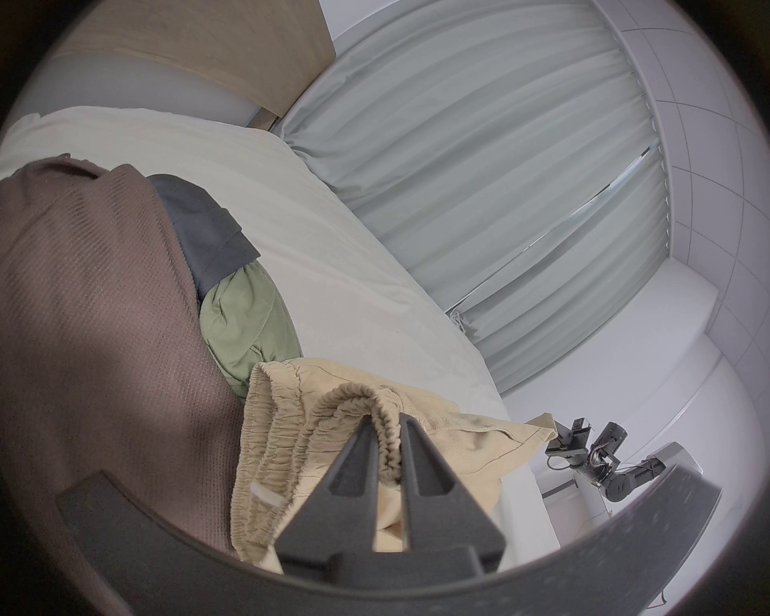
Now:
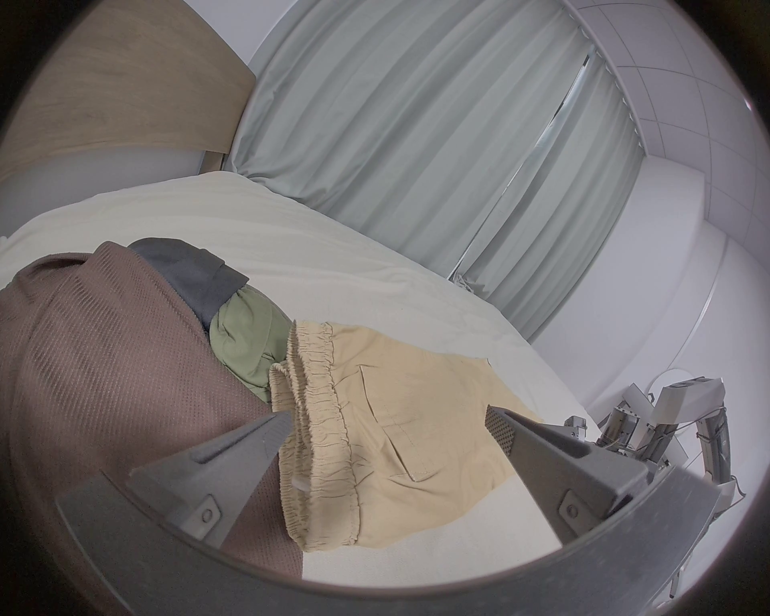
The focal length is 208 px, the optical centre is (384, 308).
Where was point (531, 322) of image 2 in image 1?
[509, 379]
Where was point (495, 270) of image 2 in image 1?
[492, 319]
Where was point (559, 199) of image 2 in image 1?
[574, 272]
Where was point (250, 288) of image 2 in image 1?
[258, 266]
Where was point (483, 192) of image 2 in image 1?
[507, 243]
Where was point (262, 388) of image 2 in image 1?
[240, 381]
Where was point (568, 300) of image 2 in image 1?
[551, 368]
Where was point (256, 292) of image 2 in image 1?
[263, 273]
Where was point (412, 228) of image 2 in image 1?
[429, 254]
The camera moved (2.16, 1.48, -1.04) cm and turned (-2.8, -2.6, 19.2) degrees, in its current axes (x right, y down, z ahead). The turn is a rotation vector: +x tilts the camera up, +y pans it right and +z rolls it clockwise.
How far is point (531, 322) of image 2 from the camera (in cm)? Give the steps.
Same point in image 1: (509, 379)
Lens distortion: too large to triangulate
Depth ~ 171.7 cm
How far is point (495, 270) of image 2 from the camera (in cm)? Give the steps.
Same point in image 1: (492, 319)
Lens distortion: too large to triangulate
Depth ~ 138.1 cm
